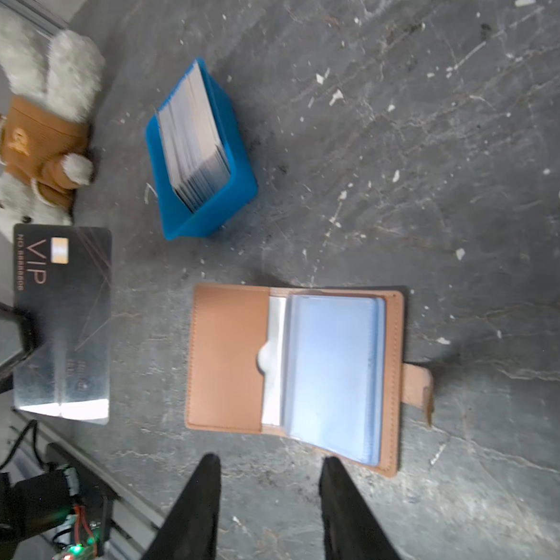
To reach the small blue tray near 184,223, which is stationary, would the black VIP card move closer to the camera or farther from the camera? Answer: farther
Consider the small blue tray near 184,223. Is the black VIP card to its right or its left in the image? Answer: left
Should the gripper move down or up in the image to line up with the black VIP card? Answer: up
